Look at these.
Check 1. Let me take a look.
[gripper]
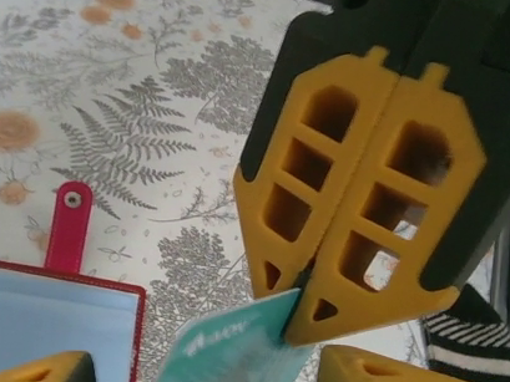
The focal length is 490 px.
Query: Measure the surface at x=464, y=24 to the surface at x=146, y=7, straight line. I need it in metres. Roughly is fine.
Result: Taking depth into account, the surface at x=464, y=24 and the surface at x=146, y=7 are 0.46 meters apart.
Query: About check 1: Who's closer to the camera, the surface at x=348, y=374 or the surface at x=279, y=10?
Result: Of the two, the surface at x=348, y=374 and the surface at x=279, y=10, the one nearest the camera is the surface at x=348, y=374.
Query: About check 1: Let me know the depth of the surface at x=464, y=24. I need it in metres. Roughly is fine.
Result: The surface at x=464, y=24 has a depth from the camera of 0.09 meters.
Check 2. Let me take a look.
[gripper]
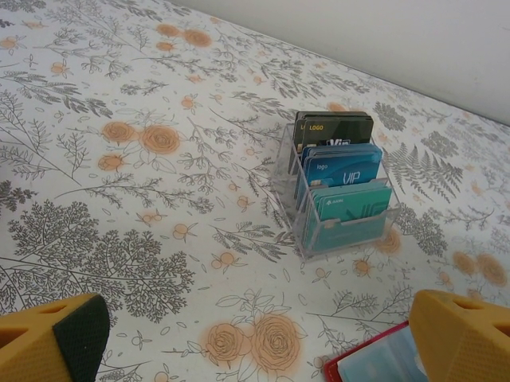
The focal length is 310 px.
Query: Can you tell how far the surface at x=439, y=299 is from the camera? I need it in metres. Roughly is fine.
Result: From the lens, the surface at x=439, y=299 is about 0.08 meters away.
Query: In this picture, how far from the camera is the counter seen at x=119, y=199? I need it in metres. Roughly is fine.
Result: Measured from the camera, the counter seen at x=119, y=199 is 0.27 meters away.
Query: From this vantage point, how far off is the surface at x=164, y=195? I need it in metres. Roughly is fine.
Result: The surface at x=164, y=195 lies at roughly 0.29 meters from the camera.
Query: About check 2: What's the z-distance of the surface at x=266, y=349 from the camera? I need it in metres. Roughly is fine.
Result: From where the picture was taken, the surface at x=266, y=349 is about 0.24 meters away.
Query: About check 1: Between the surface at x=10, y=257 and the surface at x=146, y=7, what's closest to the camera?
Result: Of the surface at x=10, y=257 and the surface at x=146, y=7, the shallower in depth is the surface at x=10, y=257.
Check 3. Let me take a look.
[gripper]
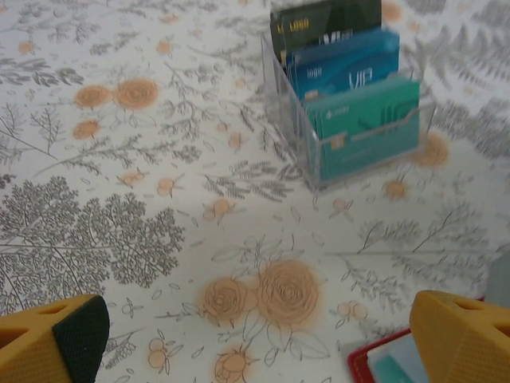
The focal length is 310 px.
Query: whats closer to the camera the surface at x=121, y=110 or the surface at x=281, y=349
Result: For the surface at x=121, y=110 versus the surface at x=281, y=349, closer to the camera is the surface at x=281, y=349.
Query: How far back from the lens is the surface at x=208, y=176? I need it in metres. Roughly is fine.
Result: From where the picture was taken, the surface at x=208, y=176 is about 0.25 meters away.
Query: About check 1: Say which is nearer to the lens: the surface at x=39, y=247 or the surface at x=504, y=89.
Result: Checking the surface at x=39, y=247 against the surface at x=504, y=89, the one with less depth is the surface at x=504, y=89.
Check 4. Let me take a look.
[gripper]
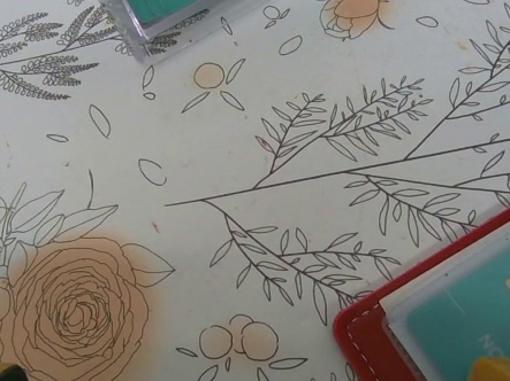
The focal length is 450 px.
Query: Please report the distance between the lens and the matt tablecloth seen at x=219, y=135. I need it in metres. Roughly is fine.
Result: Looking through the camera, the matt tablecloth seen at x=219, y=135 is about 0.13 meters away.
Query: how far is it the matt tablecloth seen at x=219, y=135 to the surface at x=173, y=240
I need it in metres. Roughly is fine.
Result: The Euclidean distance from the matt tablecloth seen at x=219, y=135 to the surface at x=173, y=240 measures 0.03 meters.
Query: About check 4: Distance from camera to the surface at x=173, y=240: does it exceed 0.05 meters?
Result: yes
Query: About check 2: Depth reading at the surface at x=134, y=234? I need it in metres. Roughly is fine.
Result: The estimated depth of the surface at x=134, y=234 from the camera is 0.26 meters.
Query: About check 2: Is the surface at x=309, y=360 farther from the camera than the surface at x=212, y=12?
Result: no
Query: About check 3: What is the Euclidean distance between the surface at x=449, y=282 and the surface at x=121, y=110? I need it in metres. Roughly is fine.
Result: The surface at x=449, y=282 and the surface at x=121, y=110 sit about 0.29 meters from each other.
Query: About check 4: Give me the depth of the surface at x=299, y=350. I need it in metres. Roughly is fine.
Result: The distance from the camera to the surface at x=299, y=350 is 0.11 meters.
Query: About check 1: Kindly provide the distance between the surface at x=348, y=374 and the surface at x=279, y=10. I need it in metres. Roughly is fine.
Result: Between the surface at x=348, y=374 and the surface at x=279, y=10, the distance is 0.57 meters.
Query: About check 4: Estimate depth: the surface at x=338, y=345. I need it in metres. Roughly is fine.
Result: As far as I can tell, the surface at x=338, y=345 is 0.11 meters from the camera.
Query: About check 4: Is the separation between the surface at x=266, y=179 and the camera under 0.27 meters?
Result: yes
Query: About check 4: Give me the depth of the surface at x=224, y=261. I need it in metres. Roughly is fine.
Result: Looking through the camera, the surface at x=224, y=261 is about 0.12 meters away.
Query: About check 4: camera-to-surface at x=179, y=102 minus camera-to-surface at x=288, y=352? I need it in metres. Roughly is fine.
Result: The surface at x=179, y=102 sits deeper in the scene than the surface at x=288, y=352, by 0.03 meters.
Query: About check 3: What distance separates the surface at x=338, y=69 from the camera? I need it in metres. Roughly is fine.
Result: The distance from the camera to the surface at x=338, y=69 is 0.23 meters.
